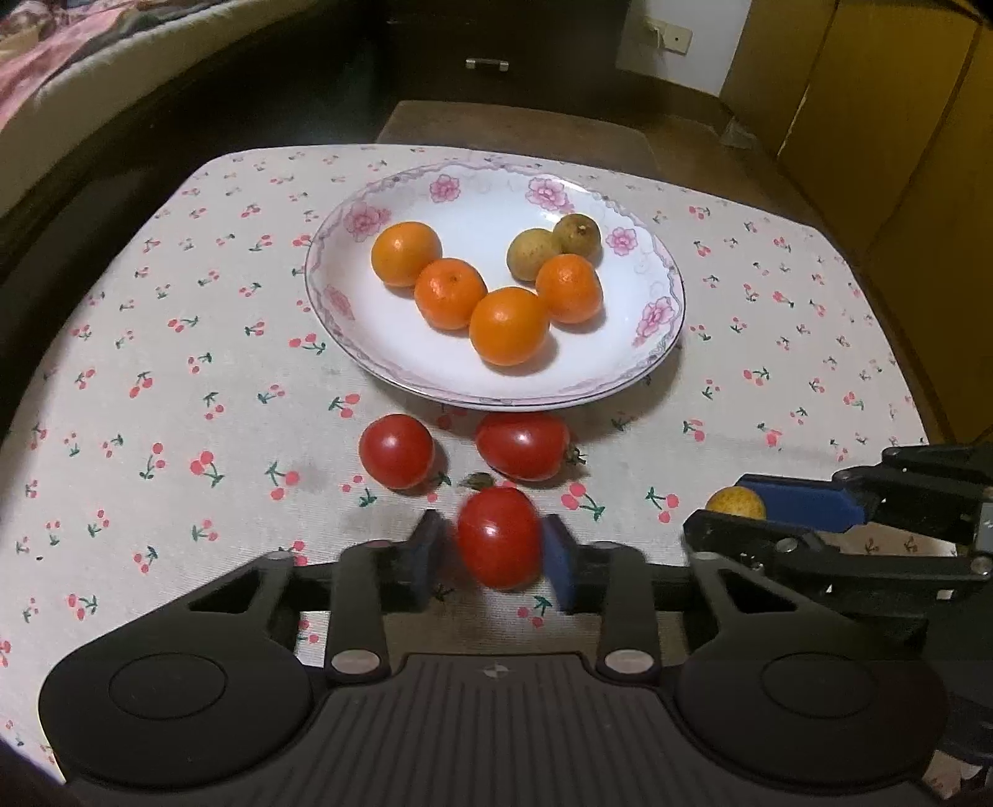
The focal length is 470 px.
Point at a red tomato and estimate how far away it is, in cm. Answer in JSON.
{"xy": [395, 444], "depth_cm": 16.6}
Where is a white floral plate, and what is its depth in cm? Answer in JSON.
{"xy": [477, 205], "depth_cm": 26.5}
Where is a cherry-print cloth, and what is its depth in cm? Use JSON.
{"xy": [191, 421], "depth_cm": 18.1}
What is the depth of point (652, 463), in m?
0.197
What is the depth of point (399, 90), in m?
0.846
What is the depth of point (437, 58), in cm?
78.0
